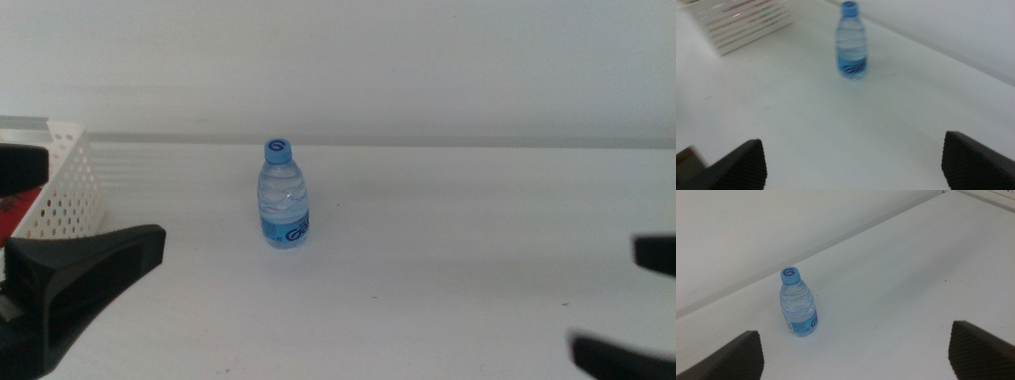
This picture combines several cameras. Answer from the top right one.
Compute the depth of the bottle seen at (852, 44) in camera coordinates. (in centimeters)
46.4 cm
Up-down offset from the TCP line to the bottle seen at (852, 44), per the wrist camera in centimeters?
0.7 cm up
